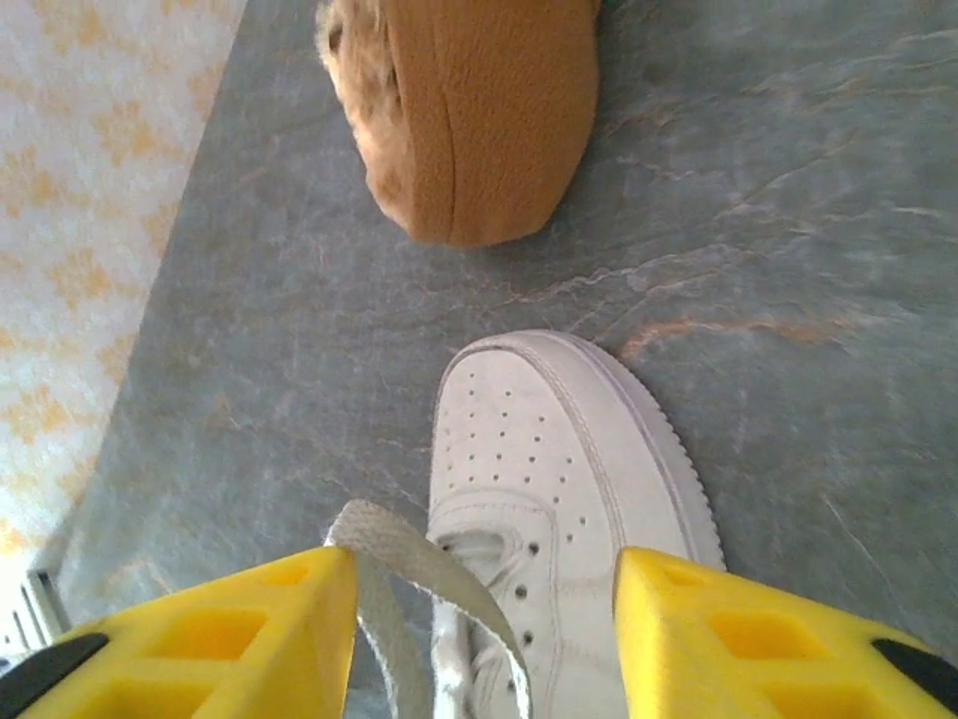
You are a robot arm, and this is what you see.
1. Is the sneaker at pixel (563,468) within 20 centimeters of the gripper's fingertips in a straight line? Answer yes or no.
yes
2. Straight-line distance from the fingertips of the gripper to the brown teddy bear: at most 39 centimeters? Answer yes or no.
yes
